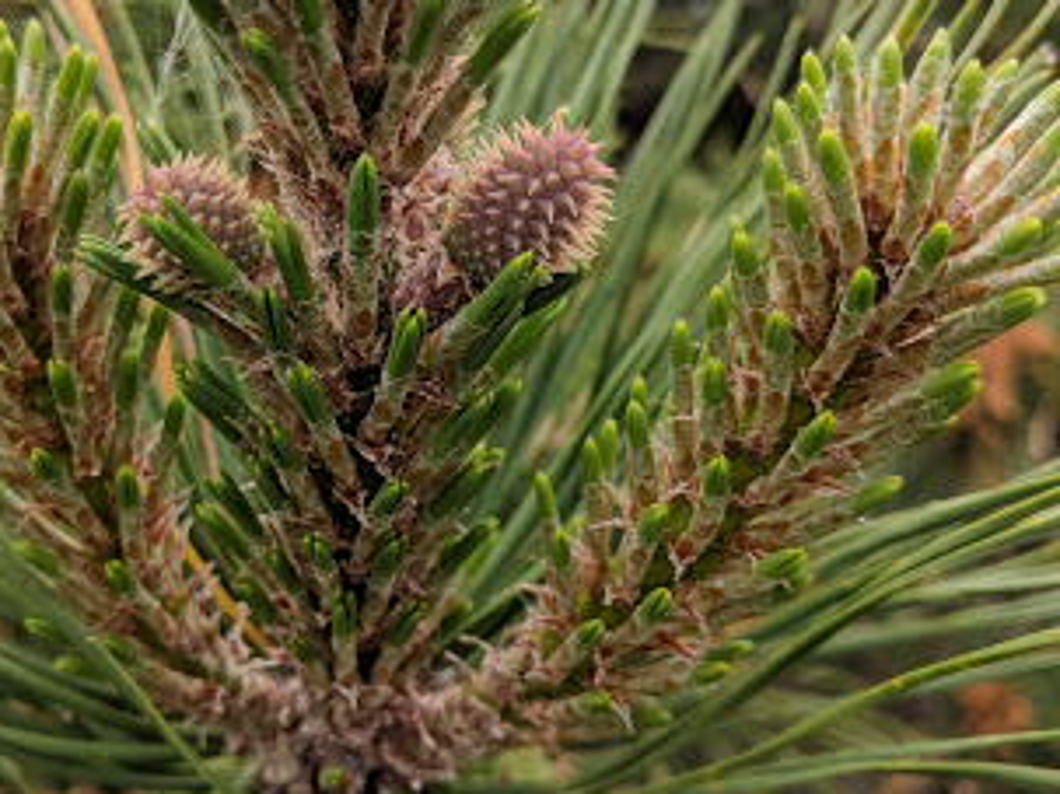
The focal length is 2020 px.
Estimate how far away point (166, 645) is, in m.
0.260
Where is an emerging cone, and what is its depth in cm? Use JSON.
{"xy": [530, 201], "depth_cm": 21.3}
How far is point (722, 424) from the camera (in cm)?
22.7
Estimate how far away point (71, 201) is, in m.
0.222
